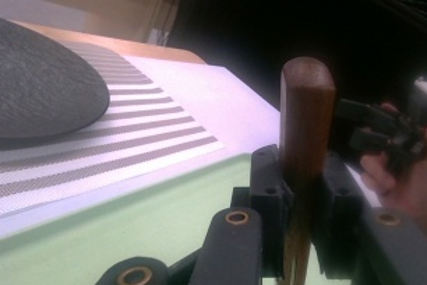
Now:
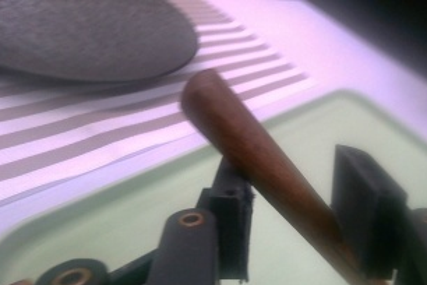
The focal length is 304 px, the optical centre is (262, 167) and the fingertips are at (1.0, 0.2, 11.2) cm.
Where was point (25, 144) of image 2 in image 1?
out of view
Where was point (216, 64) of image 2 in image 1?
[127, 123]
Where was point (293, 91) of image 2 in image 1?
[202, 152]
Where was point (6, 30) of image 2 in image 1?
out of view
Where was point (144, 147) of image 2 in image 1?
[36, 203]
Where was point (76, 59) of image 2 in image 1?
out of view
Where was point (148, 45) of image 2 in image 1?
[56, 100]
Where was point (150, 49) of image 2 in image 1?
[56, 105]
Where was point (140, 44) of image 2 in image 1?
[47, 98]
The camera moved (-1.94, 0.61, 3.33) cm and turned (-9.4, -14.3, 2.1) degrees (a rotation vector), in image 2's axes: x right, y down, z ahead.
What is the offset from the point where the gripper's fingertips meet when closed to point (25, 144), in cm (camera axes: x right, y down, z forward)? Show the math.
In image 1: out of view, so can't triangulate
Estimated depth: about 17.8 cm
Right of the camera = (x - centre x) * depth / focal length = (25 - 262) * 17.8 / 304 = -13.9 cm
Down from the camera = (y - centre y) * depth / focal length = (144 - 167) * 17.8 / 304 = -1.3 cm
From the fingertips = (right, down, depth) - fingertips = (-13.9, -1.3, 17.8) - (1.0, 0.2, 11.2) = (-14.9, -1.5, 6.6) cm
Between the fingers? no
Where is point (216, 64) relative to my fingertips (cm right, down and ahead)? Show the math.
In image 1: (127, 123)
Lens distortion: small
Corrected for the turn = (127, 123) rotated by (9.4, 14.3, -2.1) degrees = (205, 79)
Disparity in y = 79 - 64 = 15 px
Pixels from centre = 79 - 167 = -88 px
Depth = (focal length * move down - pixels from centre * move ahead) / disparity = (304 * 0.61 - (-88) * 3.33) / 15 = (185.44 - (-293.04)) / 15 = 478.48 / 15 = 31.9 cm
Right of the camera = (x - centre x) * depth / focal length = (216 - 262) * 31.9 / 304 = -4.8 cm
Down from the camera = (y - centre y) * depth / focal length = (64 - 167) * 31.9 / 304 = -10.8 cm
From the fingertips = (right, down, depth) - fingertips = (-4.8, -10.8, 31.9) - (1.0, 0.2, 11.2) = (-5.8, -11.0, 20.7) cm
Between the fingers? no
